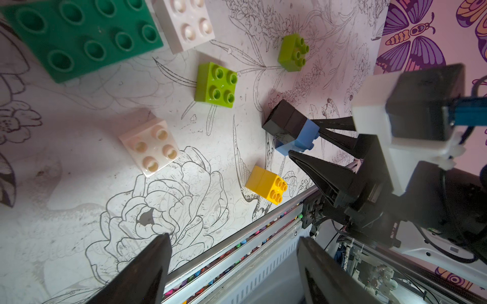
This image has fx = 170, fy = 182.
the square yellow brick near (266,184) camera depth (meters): 0.218
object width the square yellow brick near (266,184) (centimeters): 3.1
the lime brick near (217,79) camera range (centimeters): 14.8
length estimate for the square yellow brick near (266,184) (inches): 1.9
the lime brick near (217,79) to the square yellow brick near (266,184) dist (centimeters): 13.3
